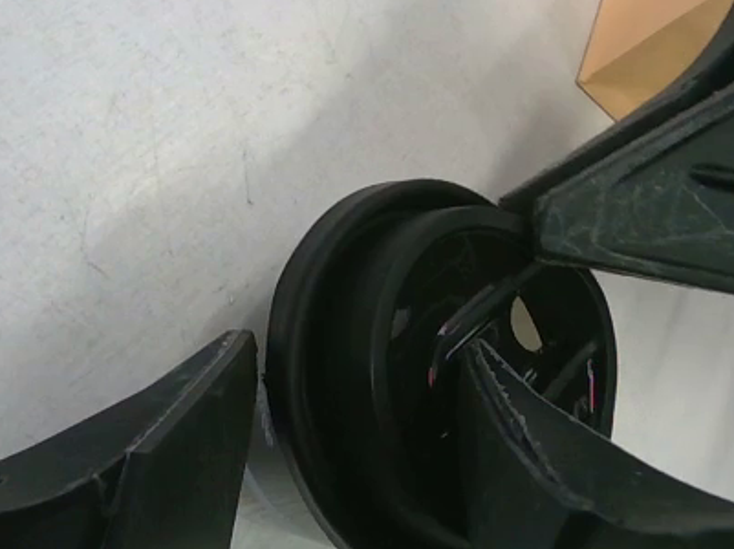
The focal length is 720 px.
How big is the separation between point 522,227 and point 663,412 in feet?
0.737

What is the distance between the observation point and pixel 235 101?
0.829ft

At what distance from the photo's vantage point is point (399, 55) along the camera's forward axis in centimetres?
30.1

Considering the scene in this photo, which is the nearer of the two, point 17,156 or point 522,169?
point 17,156

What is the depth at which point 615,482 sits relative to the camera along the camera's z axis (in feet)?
0.250

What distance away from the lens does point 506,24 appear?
13.58 inches

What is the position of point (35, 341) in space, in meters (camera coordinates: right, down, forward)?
(-0.091, 0.018, 0.199)

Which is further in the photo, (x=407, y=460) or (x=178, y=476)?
(x=407, y=460)

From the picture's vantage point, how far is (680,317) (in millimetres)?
366

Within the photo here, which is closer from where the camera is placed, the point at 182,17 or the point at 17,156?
the point at 17,156

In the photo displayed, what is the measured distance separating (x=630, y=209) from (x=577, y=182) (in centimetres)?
1.2

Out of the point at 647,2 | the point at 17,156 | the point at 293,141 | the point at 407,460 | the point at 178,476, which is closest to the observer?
the point at 178,476

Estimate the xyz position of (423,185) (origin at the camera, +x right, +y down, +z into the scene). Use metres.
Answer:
(0.013, -0.020, 0.162)

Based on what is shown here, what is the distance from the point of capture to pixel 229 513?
0.131 meters

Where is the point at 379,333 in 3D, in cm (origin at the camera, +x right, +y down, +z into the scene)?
(0.2, 1.1, 13.0)

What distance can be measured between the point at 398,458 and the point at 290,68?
183 millimetres

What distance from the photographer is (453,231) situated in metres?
0.146

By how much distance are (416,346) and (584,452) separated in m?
0.055

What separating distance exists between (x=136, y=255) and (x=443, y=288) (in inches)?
4.51

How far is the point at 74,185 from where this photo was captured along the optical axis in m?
0.215

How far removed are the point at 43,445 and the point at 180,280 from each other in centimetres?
14.0

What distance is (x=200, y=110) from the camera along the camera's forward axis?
0.801ft

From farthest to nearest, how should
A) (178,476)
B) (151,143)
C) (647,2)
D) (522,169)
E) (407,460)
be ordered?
(647,2)
(522,169)
(151,143)
(407,460)
(178,476)
